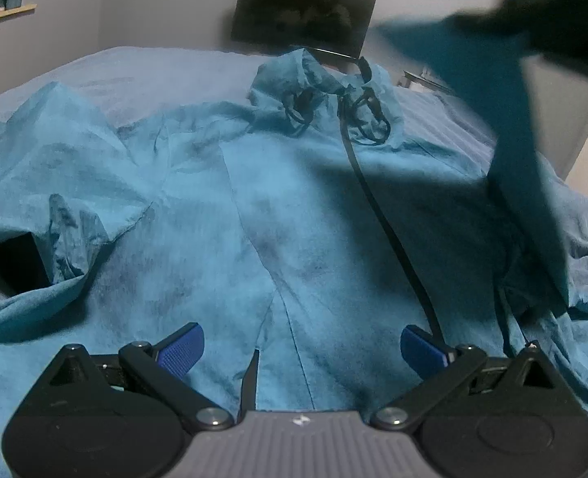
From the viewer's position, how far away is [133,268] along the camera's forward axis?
0.218 metres

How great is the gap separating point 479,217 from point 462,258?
0.125 metres

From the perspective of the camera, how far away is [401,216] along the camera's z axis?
37.7cm

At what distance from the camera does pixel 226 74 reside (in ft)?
2.171

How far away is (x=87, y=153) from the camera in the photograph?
0.801 feet

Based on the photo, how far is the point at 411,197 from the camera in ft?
1.367

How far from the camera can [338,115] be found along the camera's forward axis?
0.505 metres

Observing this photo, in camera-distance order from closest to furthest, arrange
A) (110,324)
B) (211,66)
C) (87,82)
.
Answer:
1. (110,324)
2. (87,82)
3. (211,66)

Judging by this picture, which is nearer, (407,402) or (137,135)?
(407,402)

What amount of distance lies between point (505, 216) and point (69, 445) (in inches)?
22.62

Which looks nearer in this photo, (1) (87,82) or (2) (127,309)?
(2) (127,309)

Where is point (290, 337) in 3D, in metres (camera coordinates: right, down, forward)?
(-0.003, 0.076, 0.225)

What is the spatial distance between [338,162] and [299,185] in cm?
10.0

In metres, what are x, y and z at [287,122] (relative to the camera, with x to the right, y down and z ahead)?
(-0.009, -0.179, 0.444)

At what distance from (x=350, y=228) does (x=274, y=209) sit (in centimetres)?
8.8

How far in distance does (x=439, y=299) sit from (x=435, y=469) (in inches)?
10.97

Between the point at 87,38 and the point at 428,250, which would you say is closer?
the point at 428,250

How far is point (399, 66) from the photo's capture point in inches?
66.21

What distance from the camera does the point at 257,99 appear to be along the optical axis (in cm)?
52.7

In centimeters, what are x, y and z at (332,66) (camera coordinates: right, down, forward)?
(23.8, -107.1, 166.0)

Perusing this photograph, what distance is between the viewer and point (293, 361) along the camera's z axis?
211 mm

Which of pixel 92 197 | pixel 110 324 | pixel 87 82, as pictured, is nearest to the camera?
pixel 110 324

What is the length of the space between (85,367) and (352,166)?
429 millimetres
